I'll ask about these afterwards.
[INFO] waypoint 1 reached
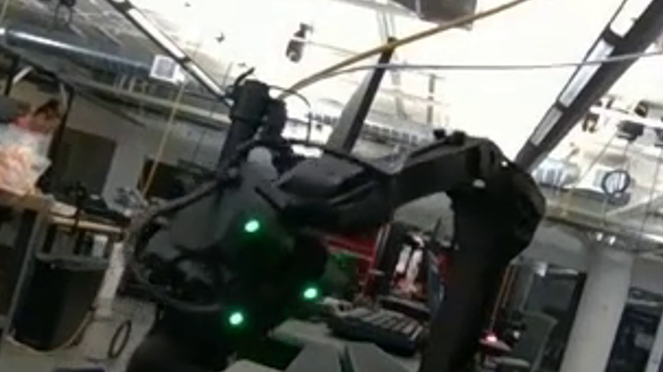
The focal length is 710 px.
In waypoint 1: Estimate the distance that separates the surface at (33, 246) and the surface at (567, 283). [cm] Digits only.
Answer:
351
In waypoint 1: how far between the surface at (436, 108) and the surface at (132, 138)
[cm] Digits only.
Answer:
224
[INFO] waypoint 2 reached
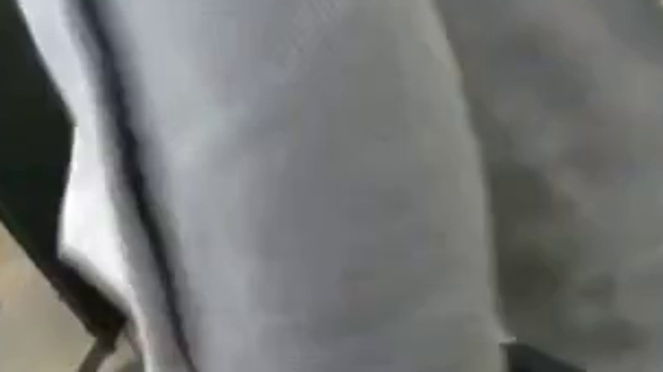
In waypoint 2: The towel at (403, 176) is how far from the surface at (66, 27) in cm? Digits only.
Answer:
4
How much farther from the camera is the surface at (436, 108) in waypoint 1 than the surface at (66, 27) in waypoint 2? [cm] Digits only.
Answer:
512
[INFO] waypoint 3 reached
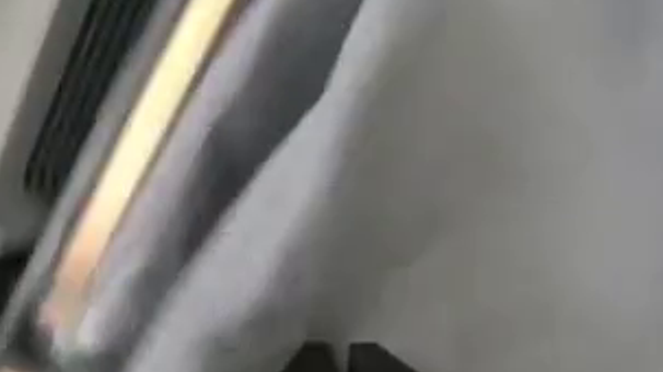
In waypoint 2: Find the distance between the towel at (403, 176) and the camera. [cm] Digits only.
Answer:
8
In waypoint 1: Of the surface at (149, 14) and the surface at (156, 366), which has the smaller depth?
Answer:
surface at (156, 366)
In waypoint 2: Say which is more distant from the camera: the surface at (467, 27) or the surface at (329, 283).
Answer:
surface at (467, 27)
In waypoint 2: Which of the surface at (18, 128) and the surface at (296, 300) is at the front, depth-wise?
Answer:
surface at (296, 300)
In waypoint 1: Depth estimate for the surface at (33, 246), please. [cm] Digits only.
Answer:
344
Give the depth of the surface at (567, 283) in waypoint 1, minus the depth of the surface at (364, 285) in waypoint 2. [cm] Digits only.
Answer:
491
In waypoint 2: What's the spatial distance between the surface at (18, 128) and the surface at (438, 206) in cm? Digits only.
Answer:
166
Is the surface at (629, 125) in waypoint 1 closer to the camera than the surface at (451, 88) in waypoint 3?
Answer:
Nope.
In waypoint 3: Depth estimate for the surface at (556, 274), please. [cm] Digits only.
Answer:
12
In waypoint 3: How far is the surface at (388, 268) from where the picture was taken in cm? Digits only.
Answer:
12
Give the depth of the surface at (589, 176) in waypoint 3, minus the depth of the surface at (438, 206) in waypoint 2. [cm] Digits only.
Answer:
5
